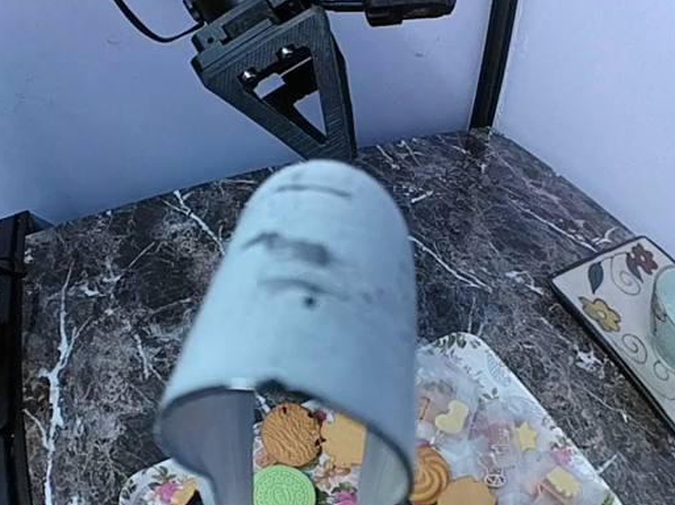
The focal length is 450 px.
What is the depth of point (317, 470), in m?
0.282
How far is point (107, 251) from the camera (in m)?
0.441
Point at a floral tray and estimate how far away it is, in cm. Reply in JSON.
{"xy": [459, 368], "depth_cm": 32.8}
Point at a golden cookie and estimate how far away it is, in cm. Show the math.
Pixel: (290, 433)
Edge pixels: (290, 404), (290, 466)
Size in pixels = 466 − 404 = 62 px
True size ≈ 4.1 cm
Distance from the camera = focal length × true size ÷ size in pixels = 450 × 4.1 ÷ 62 = 29.8 cm
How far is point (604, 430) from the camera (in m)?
0.294
